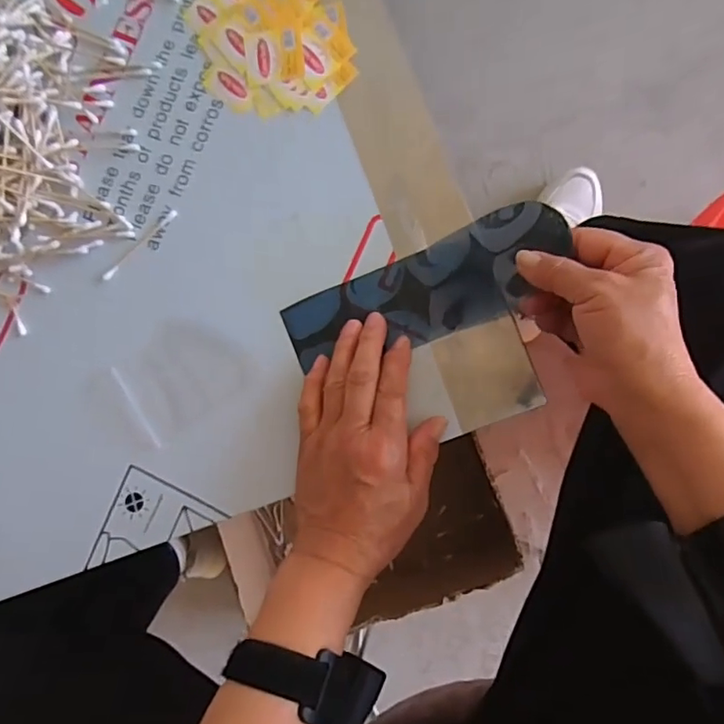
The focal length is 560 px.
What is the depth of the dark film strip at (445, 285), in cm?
36.8
